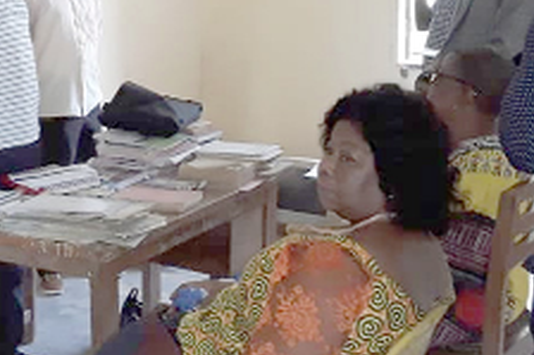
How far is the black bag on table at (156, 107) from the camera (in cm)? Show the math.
Opposite edges: (107, 102), (188, 126)
Actual size ≈ 23.8 cm
Size in the image = √((188 − 107)² + (126 − 102)²) = 84 px
Focal length ≈ 910 px
Depth = focal length × actual size / size in the image = 910 × 23.8 / 84 = 257.8 cm
